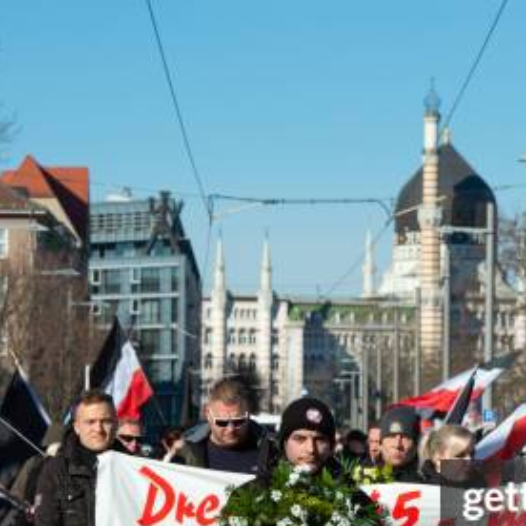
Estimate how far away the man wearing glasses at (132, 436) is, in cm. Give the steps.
Edge pixels: (130, 418), (130, 454)
True size ≈ 22.1 cm
Apparent size = 454 - 418 = 36 px
Focal length ≈ 1870 px
Depth = focal length * true size / apparent size = 1870 * 22.1 / 36 = 1148.0 cm
